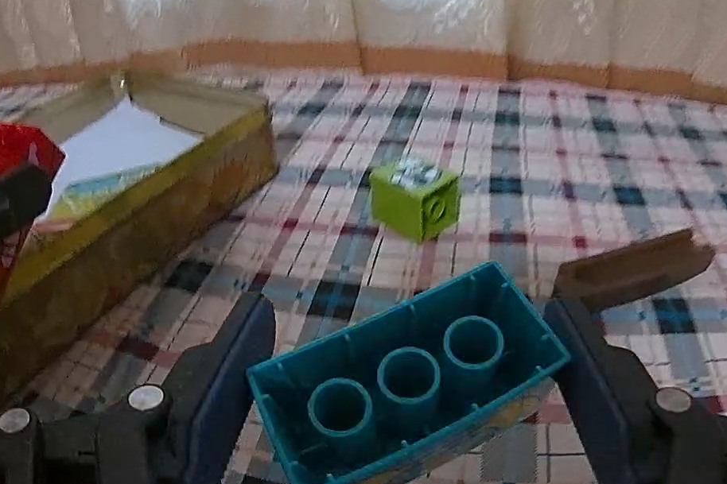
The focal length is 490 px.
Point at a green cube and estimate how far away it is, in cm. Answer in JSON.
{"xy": [415, 199], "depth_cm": 25.0}
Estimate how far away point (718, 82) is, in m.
0.432
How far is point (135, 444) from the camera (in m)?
0.057
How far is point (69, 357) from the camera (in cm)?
18.1
